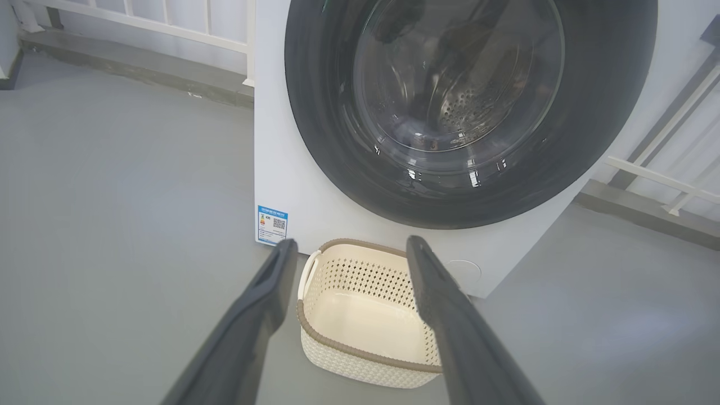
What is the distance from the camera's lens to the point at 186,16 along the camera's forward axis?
1092mm

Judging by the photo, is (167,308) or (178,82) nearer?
(167,308)

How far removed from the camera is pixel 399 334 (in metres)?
0.568

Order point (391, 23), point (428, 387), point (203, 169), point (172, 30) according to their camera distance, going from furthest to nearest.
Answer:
point (172, 30)
point (203, 169)
point (428, 387)
point (391, 23)

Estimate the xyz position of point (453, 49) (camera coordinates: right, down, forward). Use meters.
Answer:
(0.138, -0.216, 0.397)

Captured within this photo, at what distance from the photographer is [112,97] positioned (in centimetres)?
102.5

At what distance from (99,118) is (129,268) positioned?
690 millimetres

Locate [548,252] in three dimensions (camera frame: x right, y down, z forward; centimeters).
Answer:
(63.9, 18.6, 91.7)

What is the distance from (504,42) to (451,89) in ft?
0.301

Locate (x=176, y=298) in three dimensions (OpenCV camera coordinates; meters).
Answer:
(-0.344, 0.192, 0.509)

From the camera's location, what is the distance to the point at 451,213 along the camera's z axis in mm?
470

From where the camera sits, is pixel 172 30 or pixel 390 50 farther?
pixel 172 30

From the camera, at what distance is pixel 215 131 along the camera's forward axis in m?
1.005

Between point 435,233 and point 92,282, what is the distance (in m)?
0.662

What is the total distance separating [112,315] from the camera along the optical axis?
0.460 metres

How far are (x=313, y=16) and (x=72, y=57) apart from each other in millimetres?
1459

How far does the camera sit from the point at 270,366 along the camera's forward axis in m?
0.459

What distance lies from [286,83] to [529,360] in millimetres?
715

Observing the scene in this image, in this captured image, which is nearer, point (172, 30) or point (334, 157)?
point (334, 157)

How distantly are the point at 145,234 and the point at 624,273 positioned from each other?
4.731 feet

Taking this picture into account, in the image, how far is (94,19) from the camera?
118.2 centimetres

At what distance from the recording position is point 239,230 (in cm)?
67.3

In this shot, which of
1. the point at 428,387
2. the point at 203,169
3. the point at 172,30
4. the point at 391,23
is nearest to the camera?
the point at 391,23
